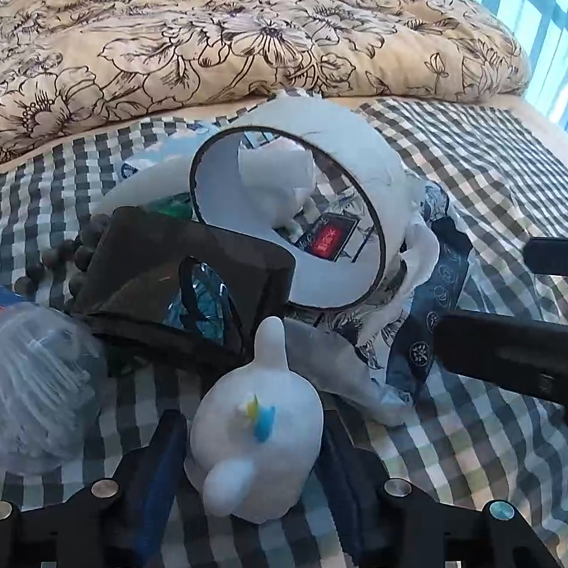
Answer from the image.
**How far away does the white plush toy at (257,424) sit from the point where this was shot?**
87 mm

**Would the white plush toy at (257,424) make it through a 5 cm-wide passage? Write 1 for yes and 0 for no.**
1

